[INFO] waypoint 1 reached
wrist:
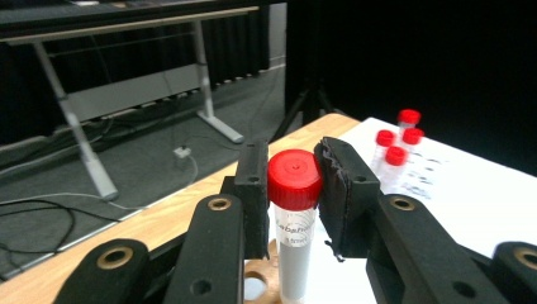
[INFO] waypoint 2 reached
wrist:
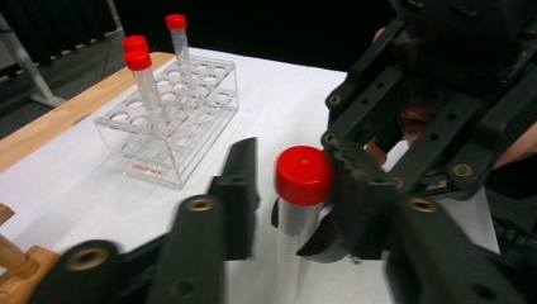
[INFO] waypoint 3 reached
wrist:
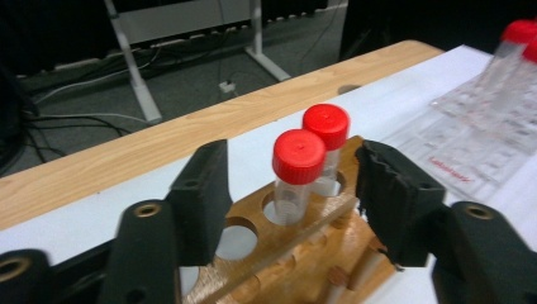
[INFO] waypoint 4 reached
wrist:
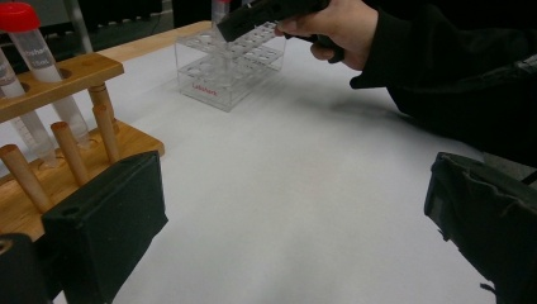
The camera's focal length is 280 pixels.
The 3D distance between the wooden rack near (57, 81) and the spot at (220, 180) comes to fifteen centimetres.
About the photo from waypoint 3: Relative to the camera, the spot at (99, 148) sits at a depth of thirty-two centimetres.
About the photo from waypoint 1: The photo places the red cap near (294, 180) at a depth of eight centimetres.
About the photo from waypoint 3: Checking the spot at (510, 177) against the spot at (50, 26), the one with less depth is the spot at (510, 177).
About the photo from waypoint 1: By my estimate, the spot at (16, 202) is one hundred twenty-eight centimetres from the camera.
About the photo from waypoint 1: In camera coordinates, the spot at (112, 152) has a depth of one hundred sixty centimetres.
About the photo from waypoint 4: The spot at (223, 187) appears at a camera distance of twenty-five centimetres.
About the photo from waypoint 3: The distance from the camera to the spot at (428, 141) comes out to twenty-nine centimetres.
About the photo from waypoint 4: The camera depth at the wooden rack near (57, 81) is twenty centimetres.
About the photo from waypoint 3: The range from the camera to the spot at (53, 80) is one hundred fifty-eight centimetres.
